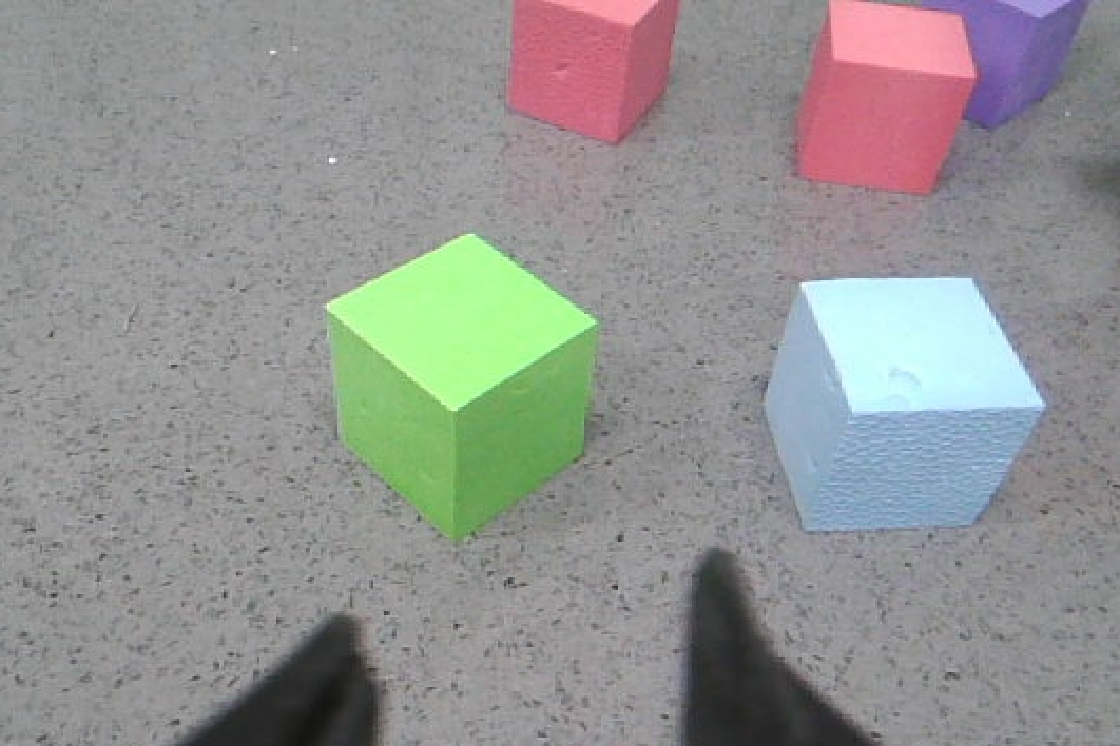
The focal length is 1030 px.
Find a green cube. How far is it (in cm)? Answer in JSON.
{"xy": [462, 357], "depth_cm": 30.2}
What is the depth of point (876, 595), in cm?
33.2
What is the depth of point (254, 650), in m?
0.30
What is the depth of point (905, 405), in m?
0.31
